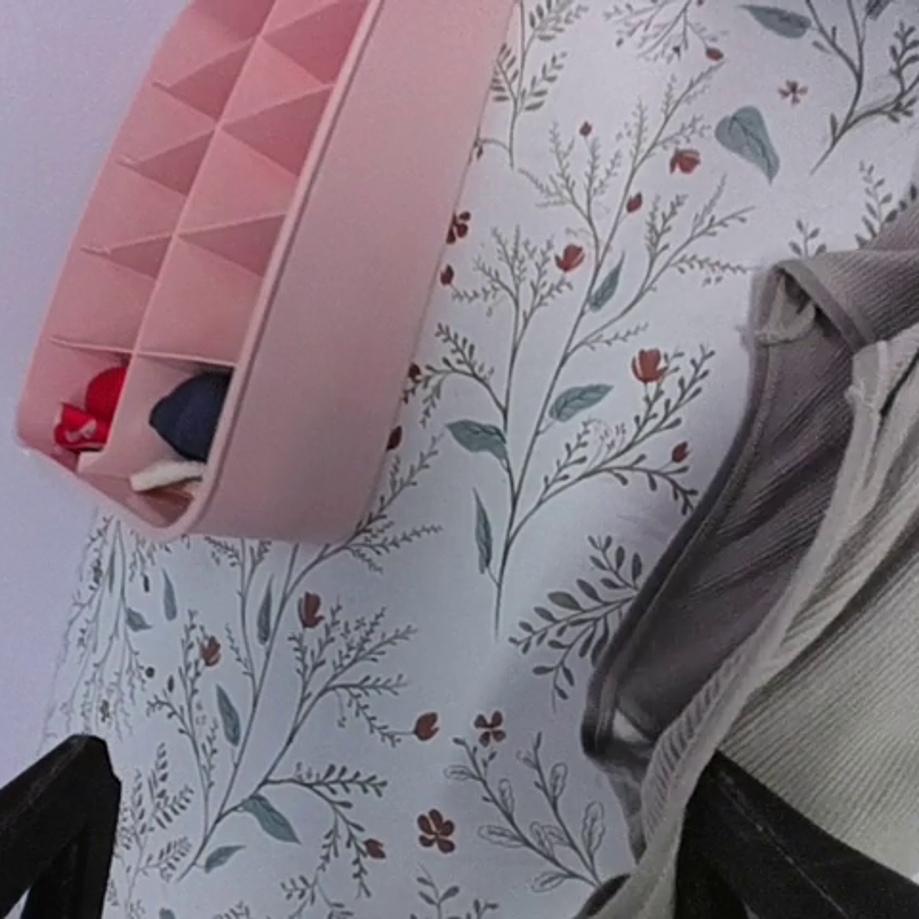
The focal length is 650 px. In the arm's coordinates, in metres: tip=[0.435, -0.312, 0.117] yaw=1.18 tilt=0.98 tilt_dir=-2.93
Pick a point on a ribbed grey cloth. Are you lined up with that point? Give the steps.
Ribbed grey cloth: pixel (822, 594)
Spot straight below the gripper: (618, 714)
Gap right in the image: about 0.063 m
Gap up in the image: about 0.025 m
Image right, in the arm's axes = (cos(yaw), sin(yaw)) = (cos(1.18), sin(1.18)) = (0.381, 0.925)
Image up, in the arm's axes = (-sin(yaw), cos(yaw)) = (-0.925, 0.381)
Move = gap right * image right + gap up * image up = 0.063 * (0.381, 0.925) + 0.025 * (-0.925, 0.381) = (0.001, 0.068) m
Goal = tip + move = (0.435, -0.312) + (0.001, 0.068) = (0.436, -0.244) m
Length of the move = sqrt(0.001^2 + 0.068^2) = 0.068 m
Lined up (within 0.02 m)? 0.068 >= 0.02, so no
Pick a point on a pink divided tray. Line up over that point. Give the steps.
Pink divided tray: pixel (257, 167)
Spot straight below the gripper: (618, 714)
Gap right in the image: about -0.137 m
Gap up in the image: about 0.245 m
Image right, in the arm's axes = (cos(yaw), sin(yaw)) = (cos(1.18), sin(1.18)) = (0.381, 0.925)
Image up, in the arm's axes = (-sin(yaw), cos(yaw)) = (-0.925, 0.381)
Move = gap right * image right + gap up * image up = -0.137 * (0.381, 0.925) + 0.245 * (-0.925, 0.381) = (-0.279, -0.033) m
Goal = tip + move = (0.435, -0.312) + (-0.279, -0.033) = (0.156, -0.345) m
Length of the move = sqrt((-0.279)^2 + (-0.033)^2) = 0.281 m
Lined up before the move (within 0.02 m)? 0.281 >= 0.02, so no
